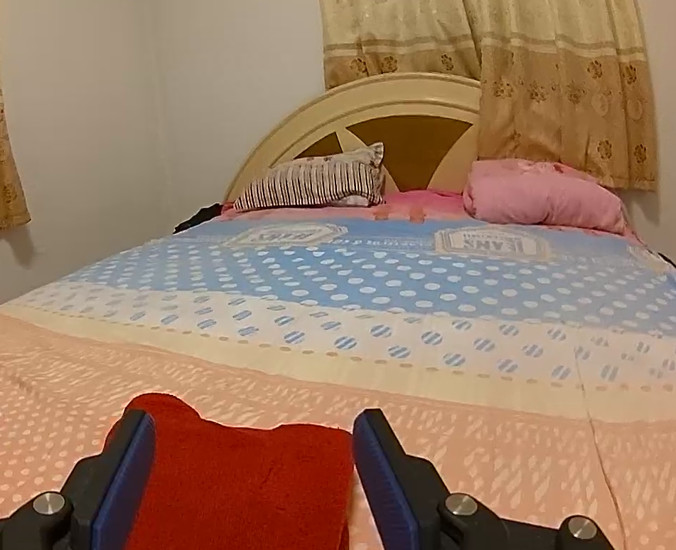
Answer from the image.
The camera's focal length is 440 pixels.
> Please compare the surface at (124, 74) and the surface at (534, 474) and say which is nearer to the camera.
surface at (534, 474)
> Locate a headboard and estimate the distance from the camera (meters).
(389, 114), 1.8 meters
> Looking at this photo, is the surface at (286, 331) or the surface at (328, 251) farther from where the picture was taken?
surface at (328, 251)
